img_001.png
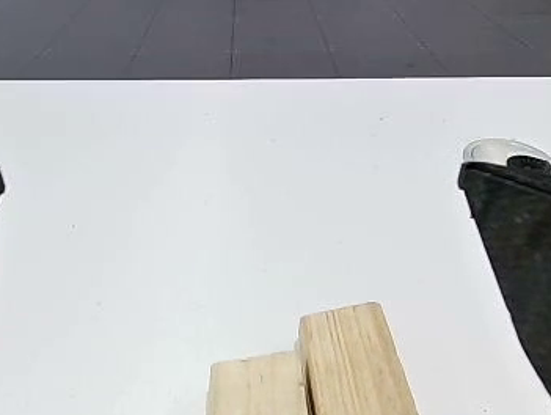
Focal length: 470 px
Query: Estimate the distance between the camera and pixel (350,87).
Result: About 17.4 in.
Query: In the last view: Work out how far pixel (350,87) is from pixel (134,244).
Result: About 10.4 in.
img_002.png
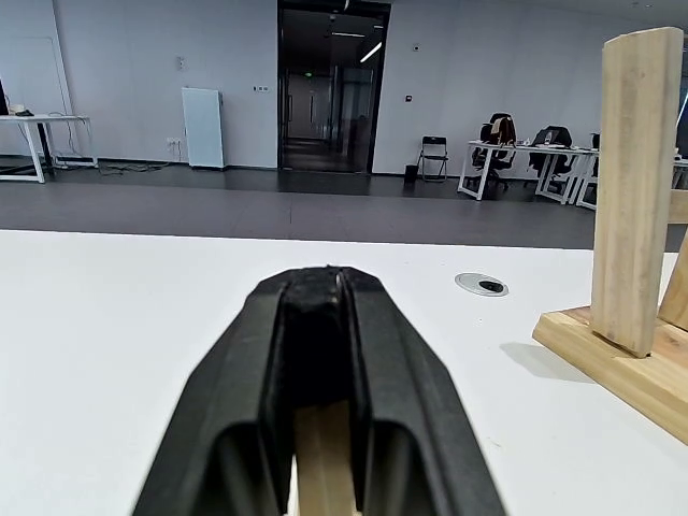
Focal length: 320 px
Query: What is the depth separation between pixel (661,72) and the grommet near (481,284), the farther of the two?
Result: About 7.2 in.
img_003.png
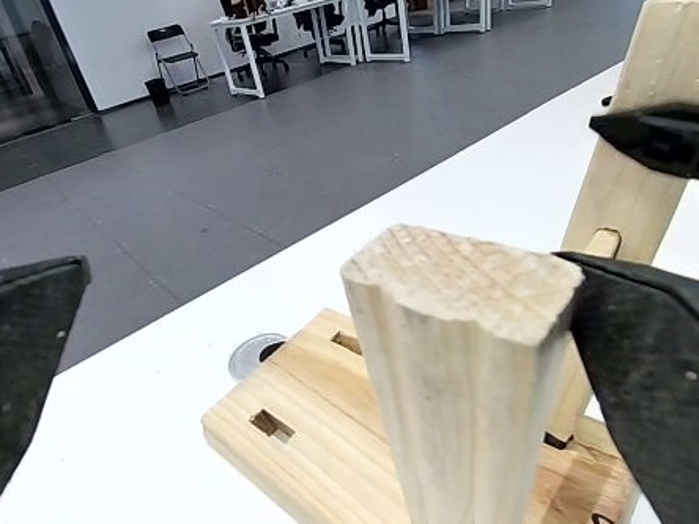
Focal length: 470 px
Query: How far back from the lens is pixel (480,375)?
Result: About 4.0 in.
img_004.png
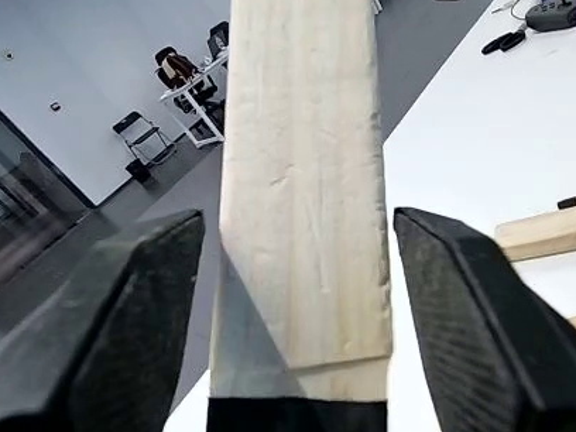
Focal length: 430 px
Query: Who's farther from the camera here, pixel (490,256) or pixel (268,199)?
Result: Pixel (268,199).
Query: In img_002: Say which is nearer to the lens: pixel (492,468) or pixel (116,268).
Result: Pixel (492,468).
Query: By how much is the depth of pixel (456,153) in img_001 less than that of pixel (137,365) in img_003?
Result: 3.1 in.
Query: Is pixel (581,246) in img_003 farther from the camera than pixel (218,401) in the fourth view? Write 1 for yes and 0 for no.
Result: 1
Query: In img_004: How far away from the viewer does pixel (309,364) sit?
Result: About 3.1 in.
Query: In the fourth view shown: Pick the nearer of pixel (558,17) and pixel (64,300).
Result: Pixel (64,300).
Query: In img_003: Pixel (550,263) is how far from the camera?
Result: About 3.7 in.
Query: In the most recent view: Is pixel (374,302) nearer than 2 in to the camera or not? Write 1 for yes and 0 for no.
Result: 0
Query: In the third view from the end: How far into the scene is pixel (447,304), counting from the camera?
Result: About 12.7 in.
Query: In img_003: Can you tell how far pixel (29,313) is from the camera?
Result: About 3.1 in.
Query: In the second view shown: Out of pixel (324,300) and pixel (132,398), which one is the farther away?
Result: Pixel (132,398).
